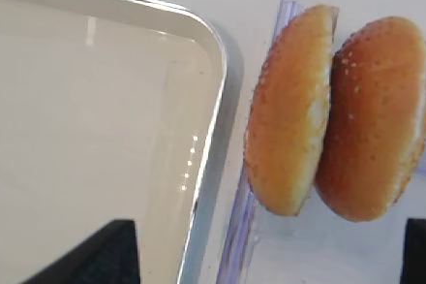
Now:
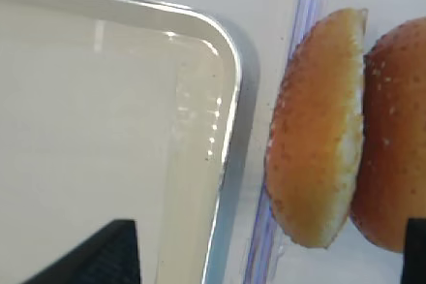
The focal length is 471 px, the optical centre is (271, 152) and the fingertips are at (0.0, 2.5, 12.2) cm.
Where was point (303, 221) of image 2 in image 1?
[276, 182]
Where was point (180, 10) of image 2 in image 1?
[174, 9]
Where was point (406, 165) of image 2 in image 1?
[367, 135]
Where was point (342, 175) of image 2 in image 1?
[311, 137]
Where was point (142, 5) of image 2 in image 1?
[138, 3]
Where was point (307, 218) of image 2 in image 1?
[279, 179]
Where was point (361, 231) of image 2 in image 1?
[329, 203]
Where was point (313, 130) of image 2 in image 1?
[286, 99]
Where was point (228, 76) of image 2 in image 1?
[215, 72]
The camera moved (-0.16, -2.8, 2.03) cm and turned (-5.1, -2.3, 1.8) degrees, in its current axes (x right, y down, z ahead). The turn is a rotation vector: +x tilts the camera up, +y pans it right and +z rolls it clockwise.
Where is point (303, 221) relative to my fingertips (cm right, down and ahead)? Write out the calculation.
Same point in image 1: (276, 182)
Lens distortion: small
Corrected for the turn = (276, 182) rotated by (5.1, 2.3, -1.8) degrees = (295, 140)
Disparity in y = 140 - 221 = -81 px
Pixels from centre = 140 - 152 = -12 px
Depth = (focal length * move down - pixels from centre * move ahead) / disparity = (471 * (-2.8) - (-12) * 2.03) / (-81) = (-1318.8 - (-24.36)) / (-81) = -1294.44 / (-81) = 16.0 cm
Right of the camera = (x - centre x) * depth / focal length = (303 - 271) * 16.0 / 471 = 1.1 cm
Down from the camera = (y - centre y) * depth / focal length = (221 - 152) * 16.0 / 471 = 2.3 cm
Offset = (right, down, depth) - fingertips = (1.1, 2.3, 16.0) - (0.0, 2.5, 12.2) = (1.1, -0.2, 3.8) cm
Would the fingertips close on that exact spot? no
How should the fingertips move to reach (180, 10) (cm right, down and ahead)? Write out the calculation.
Same point in image 1: (174, 9)
Lens distortion: small
Corrected for the turn = (174, 9) rotated by (5.1, 2.3, -1.8) degrees = (186, -34)
Disparity in y = -34 - 10 = -44 px
Pixels from centre = -34 - 152 = -186 px
Depth = (focal length * move down - pixels from centre * move ahead) / disparity = (471 * (-2.8) - (-186) * 2.03) / (-44) = (-1318.8 - (-377.58)) / (-44) = -941.22 / (-44) = 21.4 cm
Right of the camera = (x - centre x) * depth / focal length = (180 - 271) * 21.4 / 471 = -4.1 cm
Down from the camera = (y - centre y) * depth / focal length = (10 - 152) * 21.4 / 471 = -6.5 cm
Offset = (right, down, depth) - fingertips = (-4.1, -6.5, 21.4) - (0.0, 2.5, 12.2) = (-4.1, -9.0, 9.2) cm
Would the fingertips close on that exact spot? no
